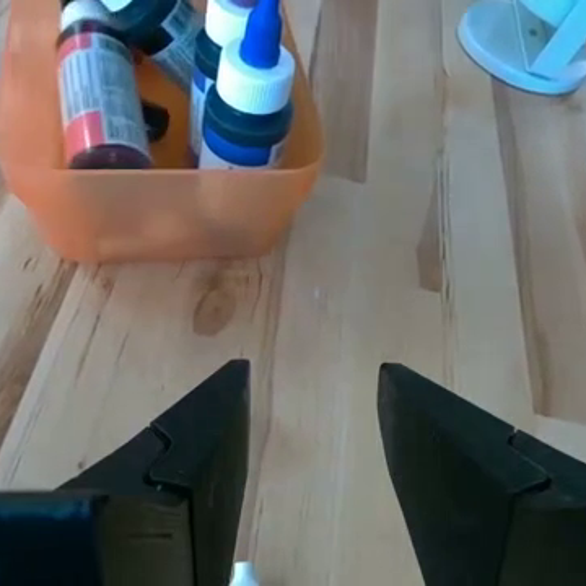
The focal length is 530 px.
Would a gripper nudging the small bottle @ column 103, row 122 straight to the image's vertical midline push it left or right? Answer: right
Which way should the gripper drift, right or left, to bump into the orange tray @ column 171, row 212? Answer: left
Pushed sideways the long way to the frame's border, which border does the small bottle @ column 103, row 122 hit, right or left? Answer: right
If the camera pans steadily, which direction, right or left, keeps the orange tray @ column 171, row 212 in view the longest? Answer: left
